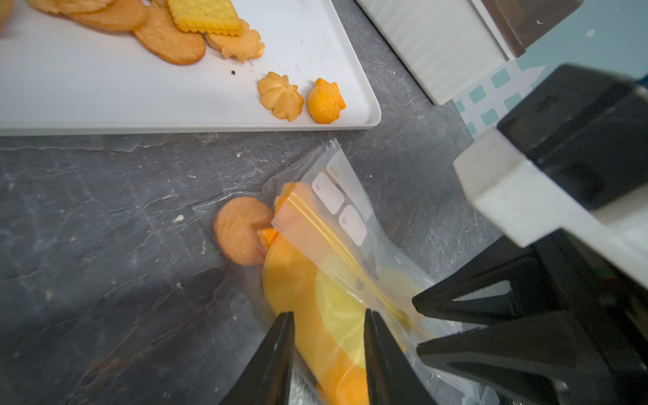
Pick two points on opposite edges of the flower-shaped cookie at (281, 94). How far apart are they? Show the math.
Actual size ≈ 3.1 cm
Opposite edges: (267, 108), (292, 85)
Apparent size = √((292 − 267)² + (108 − 85)²) = 34 px
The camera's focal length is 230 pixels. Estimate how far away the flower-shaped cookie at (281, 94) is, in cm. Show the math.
Depth = focal length × actual size / apparent size = 230 × 3.1 / 34 = 21.0 cm
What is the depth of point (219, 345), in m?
0.119
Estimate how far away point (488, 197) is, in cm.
7.8
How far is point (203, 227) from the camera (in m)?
0.135
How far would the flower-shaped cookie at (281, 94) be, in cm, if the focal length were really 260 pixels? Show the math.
Depth = focal length × actual size / apparent size = 260 × 3.1 / 34 = 23.7 cm
